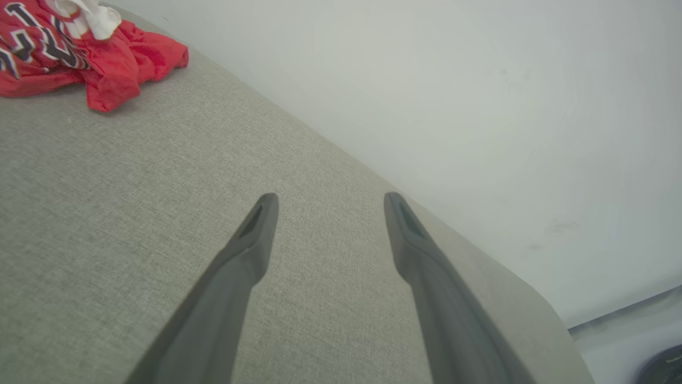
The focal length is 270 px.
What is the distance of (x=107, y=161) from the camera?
19.9 centimetres

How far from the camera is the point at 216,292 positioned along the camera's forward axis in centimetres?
6.6

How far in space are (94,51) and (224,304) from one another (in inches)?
10.28

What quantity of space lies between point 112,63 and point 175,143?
8.0 cm

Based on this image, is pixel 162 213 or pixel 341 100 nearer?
pixel 162 213

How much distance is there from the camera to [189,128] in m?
0.271

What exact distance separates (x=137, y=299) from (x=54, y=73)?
0.196 metres

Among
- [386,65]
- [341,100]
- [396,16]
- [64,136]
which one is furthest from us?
[341,100]

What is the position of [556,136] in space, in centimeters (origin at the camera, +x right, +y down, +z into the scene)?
(49.6, -12.8, 59.6)

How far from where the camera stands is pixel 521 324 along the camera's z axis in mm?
436

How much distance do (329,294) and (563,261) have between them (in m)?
0.915

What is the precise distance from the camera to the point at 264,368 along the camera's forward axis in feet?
0.596

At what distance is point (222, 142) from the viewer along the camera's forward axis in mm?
285

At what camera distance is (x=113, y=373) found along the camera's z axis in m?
0.138

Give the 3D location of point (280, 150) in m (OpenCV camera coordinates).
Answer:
(-0.079, -0.053, 0.340)

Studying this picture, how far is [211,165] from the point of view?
0.839 feet

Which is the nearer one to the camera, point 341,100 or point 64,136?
point 64,136

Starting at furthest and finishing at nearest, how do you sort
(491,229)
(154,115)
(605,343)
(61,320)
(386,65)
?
(605,343) → (491,229) → (386,65) → (154,115) → (61,320)

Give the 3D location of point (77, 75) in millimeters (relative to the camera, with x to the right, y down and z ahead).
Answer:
(-225, -100, 211)

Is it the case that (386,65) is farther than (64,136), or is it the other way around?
(386,65)

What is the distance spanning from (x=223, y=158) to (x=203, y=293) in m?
0.233

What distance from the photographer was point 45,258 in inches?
5.74

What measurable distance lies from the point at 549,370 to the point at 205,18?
888 millimetres
